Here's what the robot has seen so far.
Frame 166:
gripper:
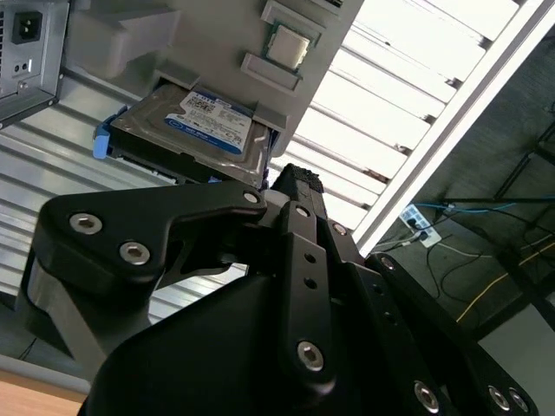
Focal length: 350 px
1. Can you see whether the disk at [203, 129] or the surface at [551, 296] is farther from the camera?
The surface at [551, 296].
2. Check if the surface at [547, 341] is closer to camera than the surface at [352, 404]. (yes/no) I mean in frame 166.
No.
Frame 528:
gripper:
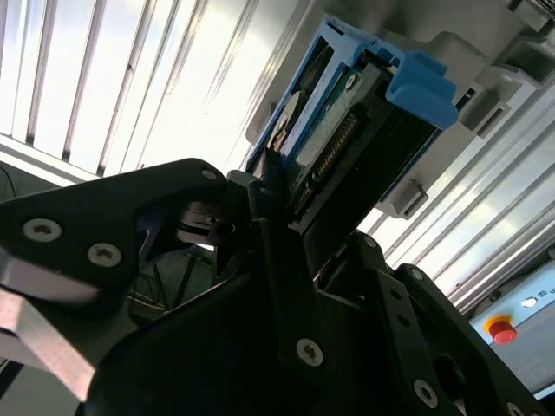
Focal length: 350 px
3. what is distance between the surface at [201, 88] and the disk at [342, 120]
27.0 centimetres.
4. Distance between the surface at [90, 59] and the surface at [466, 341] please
38.1 centimetres.
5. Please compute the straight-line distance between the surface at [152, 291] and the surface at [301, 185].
167.3 centimetres.
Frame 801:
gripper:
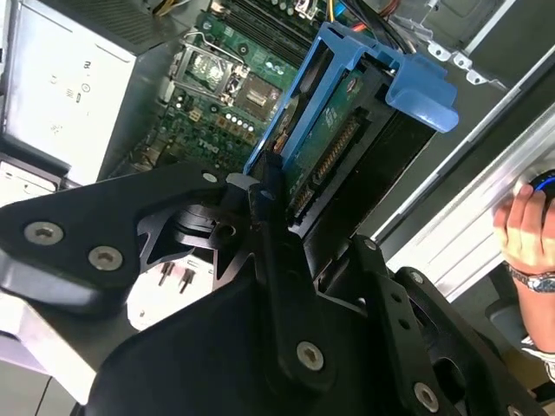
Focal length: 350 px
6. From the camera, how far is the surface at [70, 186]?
30.8 centimetres.
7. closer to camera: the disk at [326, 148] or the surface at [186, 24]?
The disk at [326, 148].
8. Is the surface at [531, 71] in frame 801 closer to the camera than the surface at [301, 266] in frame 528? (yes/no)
No.
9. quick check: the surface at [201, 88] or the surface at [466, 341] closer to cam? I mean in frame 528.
The surface at [466, 341].
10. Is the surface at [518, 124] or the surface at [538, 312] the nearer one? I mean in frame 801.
The surface at [518, 124].
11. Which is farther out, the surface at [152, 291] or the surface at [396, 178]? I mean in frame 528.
The surface at [152, 291].
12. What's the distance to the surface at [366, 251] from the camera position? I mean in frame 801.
12.2 centimetres.
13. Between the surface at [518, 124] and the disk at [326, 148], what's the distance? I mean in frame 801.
19.5 centimetres.
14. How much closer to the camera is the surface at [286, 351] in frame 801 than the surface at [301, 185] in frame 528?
5.8 centimetres.
